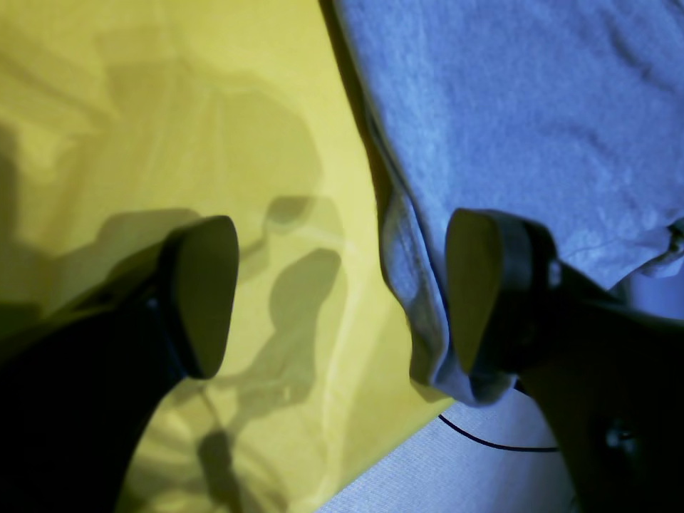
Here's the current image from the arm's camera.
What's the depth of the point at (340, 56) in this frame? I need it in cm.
16.0cm.

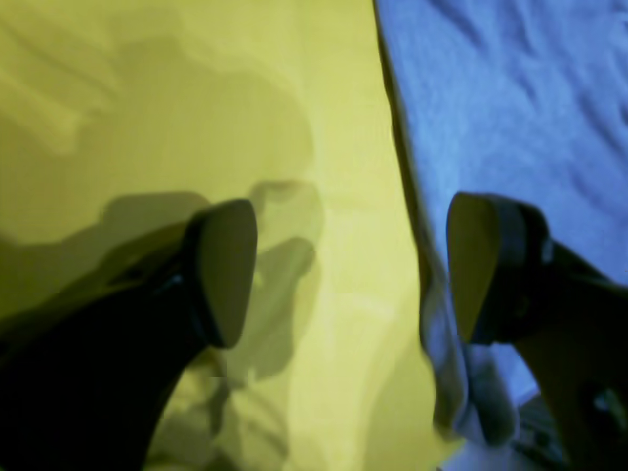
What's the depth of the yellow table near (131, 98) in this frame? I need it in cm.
13.6cm.

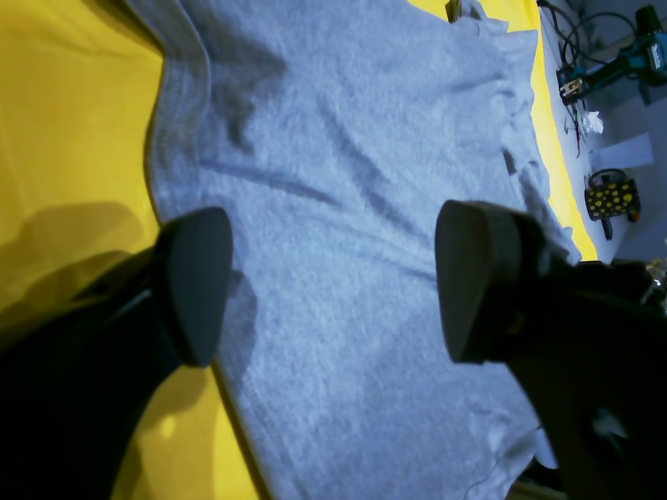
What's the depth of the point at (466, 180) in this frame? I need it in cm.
33.8cm.

